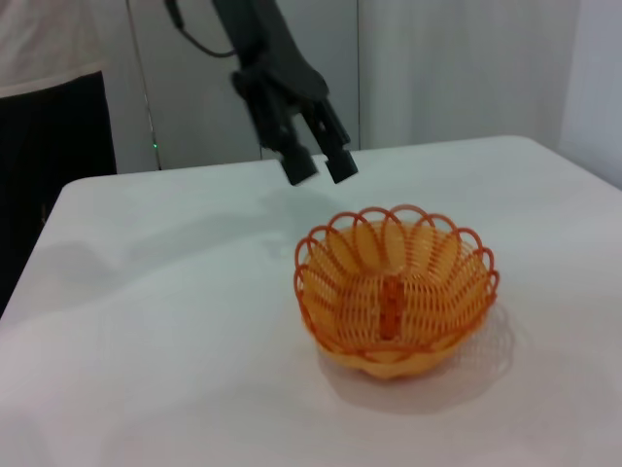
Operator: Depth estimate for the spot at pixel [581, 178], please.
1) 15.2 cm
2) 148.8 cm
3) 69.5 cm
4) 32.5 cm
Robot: 3)
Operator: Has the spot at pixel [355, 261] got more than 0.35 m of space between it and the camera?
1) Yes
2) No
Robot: 1)
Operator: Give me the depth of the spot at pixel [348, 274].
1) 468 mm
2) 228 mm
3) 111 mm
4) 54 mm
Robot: 1)
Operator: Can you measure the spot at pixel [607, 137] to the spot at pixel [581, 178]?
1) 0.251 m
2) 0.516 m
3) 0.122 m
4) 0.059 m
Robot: 4)
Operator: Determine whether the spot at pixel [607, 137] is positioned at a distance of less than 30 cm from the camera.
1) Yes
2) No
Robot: 2)
